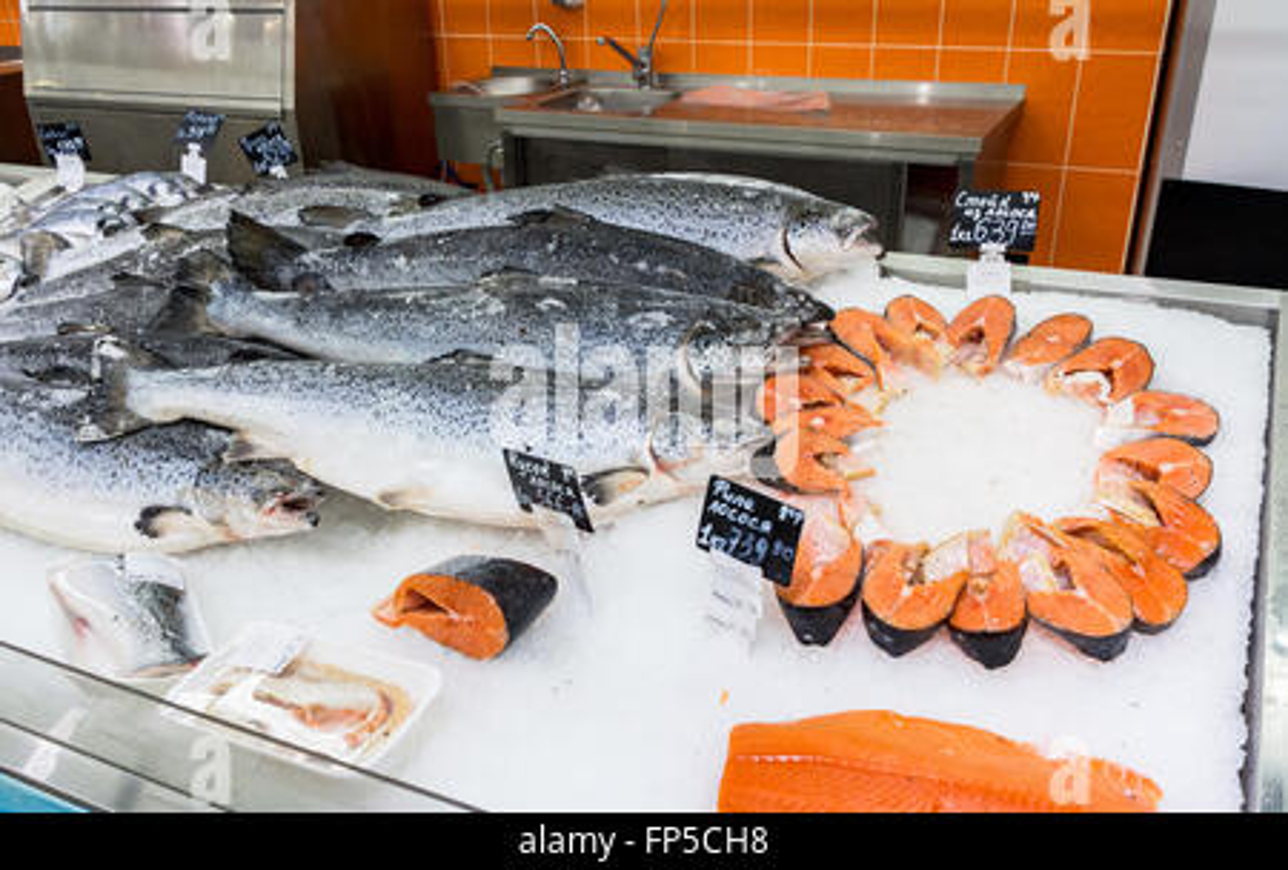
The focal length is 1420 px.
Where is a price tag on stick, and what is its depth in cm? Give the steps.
Position in the image: (751, 530)
Edge pixels: (708, 499), (794, 559)
Size in pixels = sqrt((794 - 708)^2 + (559 - 499)^2) = 105 px
Actual size: about 9.9 cm
Distance = focal length * actual size / size in pixels = 1420 * 9.9 / 105 = 133.9 cm
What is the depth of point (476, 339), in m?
1.709
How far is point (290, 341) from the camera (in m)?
1.770
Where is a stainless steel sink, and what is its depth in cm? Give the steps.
Position in the image: (611, 101)
Edge pixels: (542, 101), (676, 95)
Size in pixels = sqrt((676 - 542)^2 + (101 - 95)^2) = 134 px
Actual size: about 38.4 cm
Distance = focal length * actual size / size in pixels = 1420 * 38.4 / 134 = 406.9 cm
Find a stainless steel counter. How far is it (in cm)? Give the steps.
Position in the image: (802, 135)
Edge pixels: (499, 118), (1014, 118)
Size in pixels = 1014 - 499 = 515 px
Actual size: about 121.4 cm
Distance = focal length * actual size / size in pixels = 1420 * 121.4 / 515 = 334.7 cm
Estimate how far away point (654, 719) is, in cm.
135.0
